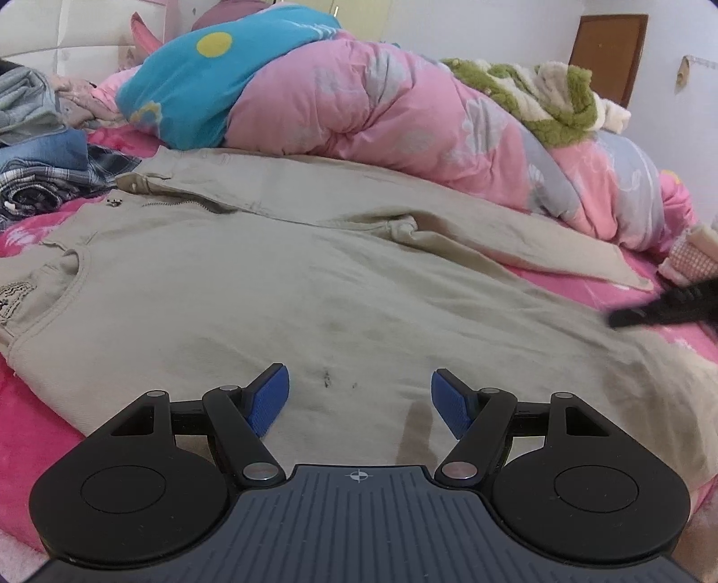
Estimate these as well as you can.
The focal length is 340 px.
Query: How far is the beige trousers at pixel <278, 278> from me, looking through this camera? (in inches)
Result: It's 8.3 in away.
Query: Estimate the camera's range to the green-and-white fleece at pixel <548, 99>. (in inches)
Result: Estimated at 18.8 in.
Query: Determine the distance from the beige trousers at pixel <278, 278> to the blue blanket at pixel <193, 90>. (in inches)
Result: Around 15.1 in.
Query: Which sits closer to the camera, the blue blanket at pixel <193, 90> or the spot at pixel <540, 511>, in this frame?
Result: Looks like the spot at pixel <540, 511>.
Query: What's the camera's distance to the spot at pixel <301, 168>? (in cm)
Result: 40.2 cm or so.
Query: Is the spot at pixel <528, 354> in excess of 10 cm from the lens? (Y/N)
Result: Y
